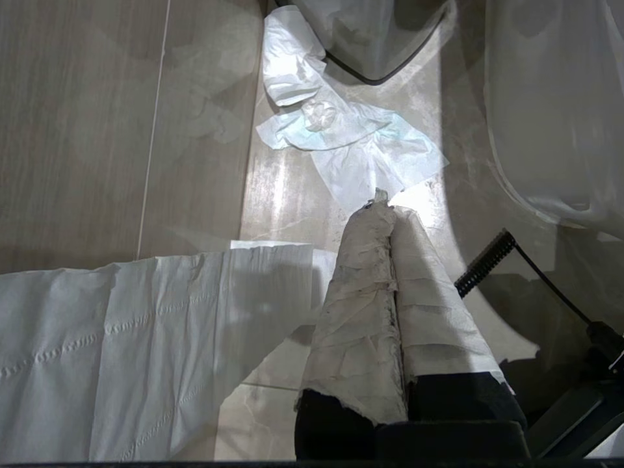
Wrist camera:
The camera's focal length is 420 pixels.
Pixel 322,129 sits 614 millimeters from the camera.
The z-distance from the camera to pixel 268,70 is 620 millimeters.
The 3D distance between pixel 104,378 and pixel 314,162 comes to 509 millimeters.
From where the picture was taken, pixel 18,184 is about 233 millimeters away.
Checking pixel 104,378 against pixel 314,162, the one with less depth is pixel 104,378.
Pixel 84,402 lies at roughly 140 millimeters from the camera.
